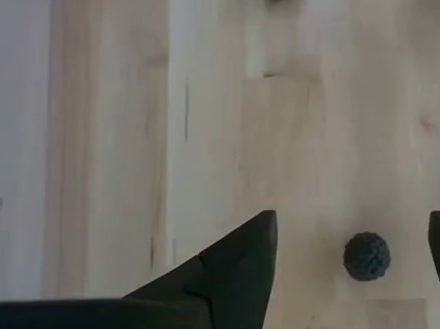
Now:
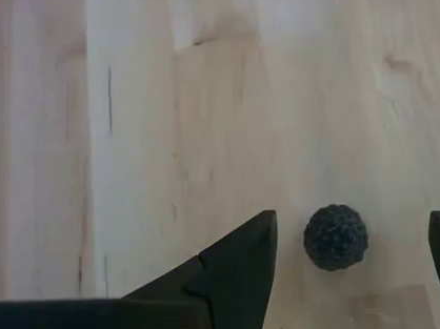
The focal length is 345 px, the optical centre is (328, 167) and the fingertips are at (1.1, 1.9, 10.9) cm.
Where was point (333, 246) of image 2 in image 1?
[367, 265]
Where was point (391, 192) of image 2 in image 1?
[410, 225]
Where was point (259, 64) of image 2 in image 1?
[318, 104]
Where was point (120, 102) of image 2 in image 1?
[195, 114]
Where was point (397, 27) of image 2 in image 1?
[433, 96]
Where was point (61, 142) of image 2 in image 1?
[142, 141]
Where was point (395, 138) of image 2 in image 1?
[418, 184]
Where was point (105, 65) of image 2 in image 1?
[184, 78]
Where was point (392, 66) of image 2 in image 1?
[424, 127]
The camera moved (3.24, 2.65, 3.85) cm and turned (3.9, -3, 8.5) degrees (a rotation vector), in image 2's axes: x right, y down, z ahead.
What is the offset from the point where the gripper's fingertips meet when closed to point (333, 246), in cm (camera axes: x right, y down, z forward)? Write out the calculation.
Same point in image 1: (367, 265)
Lens distortion: small
Without the rotation = (367, 265) rotated by (-3.9, 3, -8.5) degrees = (403, 283)
Disparity in x = 403 − 333 = 70 px
Pixels from centre = 403 − 328 = 75 px
Depth = (focal length × move right − pixels from centre × move ahead) ÷ disparity = (345 × 3.24 − 75 × 3.85) ÷ 70 = (1117.8 − 288.75) ÷ 70 = 829.05 ÷ 70 = 11.8 cm
Right of the camera = (x − centre x) × depth ÷ focal length = (333 − 328) × 11.8 ÷ 345 = 0.2 cm
Down from the camera = (y − centre y) × depth ÷ focal length = (246 − 167) × 11.8 ÷ 345 = 2.7 cm
Offset = (right, down, depth) − fingertips = (0.2, 2.7, 11.8) − (1.1, 1.9, 10.9) = (-0.9, 0.8, 0.9) cm
Would closing now pinch that exact spot? maybe
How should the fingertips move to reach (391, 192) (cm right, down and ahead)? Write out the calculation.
Same point in image 1: (410, 225)
Lens distortion: small
Without the rotation = (410, 225) rotated by (-3.9, 3, -8.5) degrees = (440, 236)
Disparity in x = 440 − 391 = 49 px
Pixels from centre = 440 − 328 = 112 px
Depth = (focal length × move right − pixels from centre × move ahead) ÷ disparity = (345 × 3.24 − 112 × 3.85) ÷ 49 = (1117.8 − 431.2) ÷ 49 = 686.6 ÷ 49 = 14.0 cm
Right of the camera = (x − centre x) × depth ÷ focal length = (391 − 328) × 14.0 ÷ 345 = 2.6 cm
Down from the camera = (y − centre y) × depth ÷ focal length = (192 − 167) × 14.0 ÷ 345 = 1.0 cm
Offset = (right, down, depth) − fingertips = (2.6, 1.0, 14.0) − (1.1, 1.9, 10.9) = (1.5, -0.9, 3.1) cm
Would closing now pinch that exact spot? no
